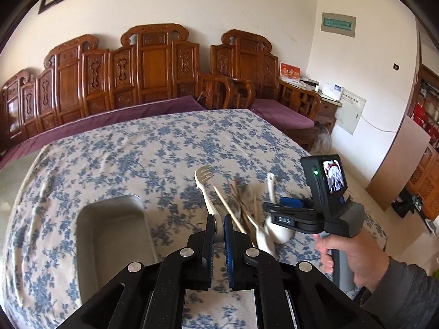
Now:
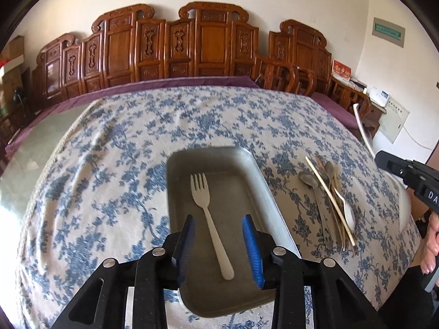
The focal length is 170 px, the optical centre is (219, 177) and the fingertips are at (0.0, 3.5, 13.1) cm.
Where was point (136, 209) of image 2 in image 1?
[69, 254]
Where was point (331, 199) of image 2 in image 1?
[240, 228]
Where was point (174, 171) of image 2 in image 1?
[87, 222]
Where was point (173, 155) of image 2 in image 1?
[84, 209]
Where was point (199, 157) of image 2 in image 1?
[104, 207]
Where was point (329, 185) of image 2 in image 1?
[239, 213]
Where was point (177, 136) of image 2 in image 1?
[99, 183]
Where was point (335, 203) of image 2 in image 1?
[245, 232]
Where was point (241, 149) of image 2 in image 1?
[136, 196]
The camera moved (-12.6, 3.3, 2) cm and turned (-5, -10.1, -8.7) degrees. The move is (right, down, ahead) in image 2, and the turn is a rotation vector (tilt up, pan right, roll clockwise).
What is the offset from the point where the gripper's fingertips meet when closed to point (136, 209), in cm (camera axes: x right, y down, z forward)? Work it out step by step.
Match in image 1: (69, 254)
Lens distortion: too large to triangulate
Depth ≈ 22.3 cm
Right of the camera ≈ -12.1 cm
Down from the camera ≈ 4.7 cm
Offset = (right, down, depth) - fingertips = (-12.1, 4.7, 22.3) - (0.0, 3.5, 13.1) = (-12.1, 1.2, 9.2) cm
Would the fingertips close on that exact spot? no
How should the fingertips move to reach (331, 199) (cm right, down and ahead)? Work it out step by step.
Match in image 1: (240, 228)
Lens distortion: too large to triangulate
Depth ≈ 25.1 cm
Right of the camera ≈ 19.9 cm
Down from the camera ≈ 3.9 cm
Offset = (right, down, depth) - fingertips = (19.9, 3.9, 25.1) - (0.0, 3.5, 13.1) = (19.9, 0.4, 12.0) cm
Would the fingertips close on that exact spot? no
